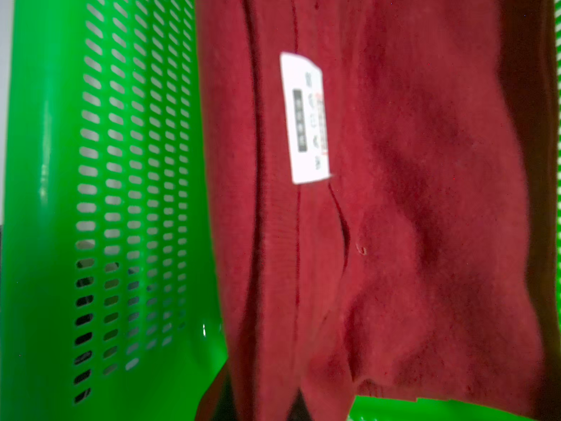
How distant is point column 411, row 204 from point column 358, row 156? (in mm) 29
How distant is point column 142, row 53 from point column 343, row 350? (in mm) 169
How distant is point column 506, row 288 from point column 133, row 236? (in mm) 159
How far is point column 358, row 156 from where the picture was taken? (in mm) 109
In this picture, how far from the camera is point column 142, row 53? (in mm) 113
How far away does point column 343, row 350 sit from the point where this was shot? (in mm) 123
Depth reading at point column 133, row 236? (in mm) 110
